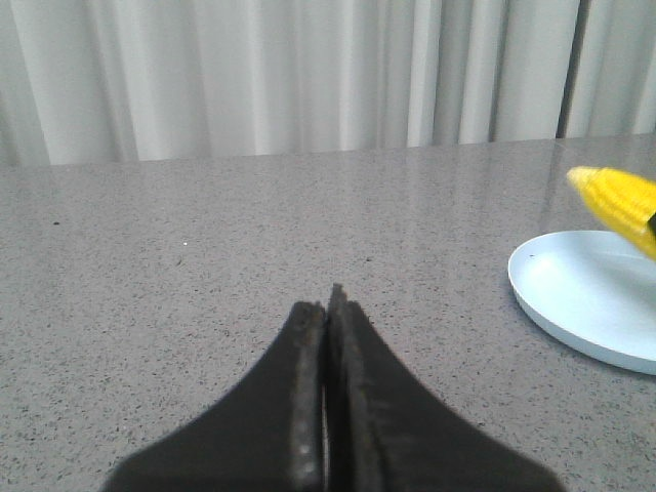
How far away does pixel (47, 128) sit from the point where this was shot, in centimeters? 71.5 cm
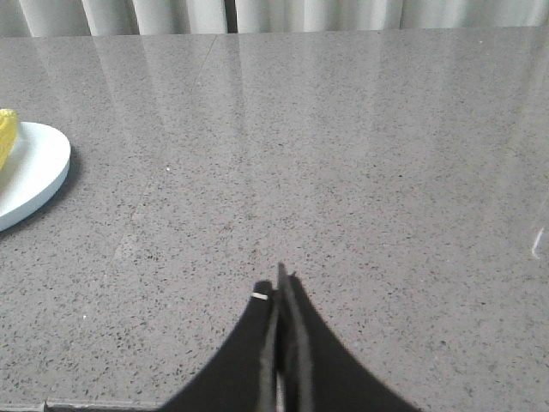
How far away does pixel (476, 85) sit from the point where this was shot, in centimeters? 53.1 cm
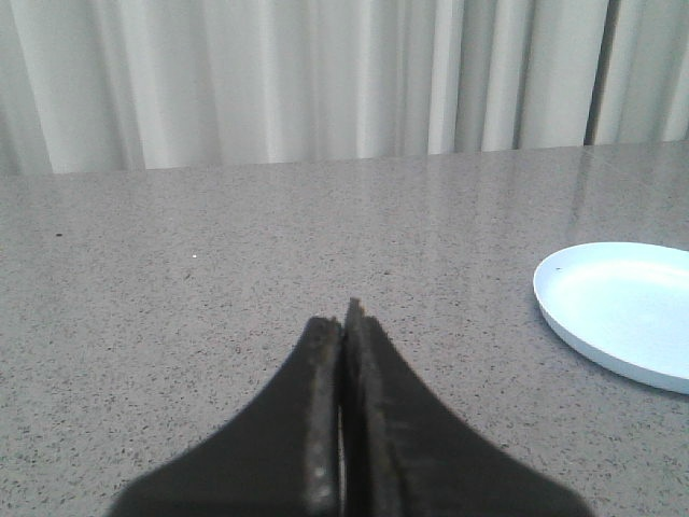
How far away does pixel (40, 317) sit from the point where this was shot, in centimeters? 42.9 cm
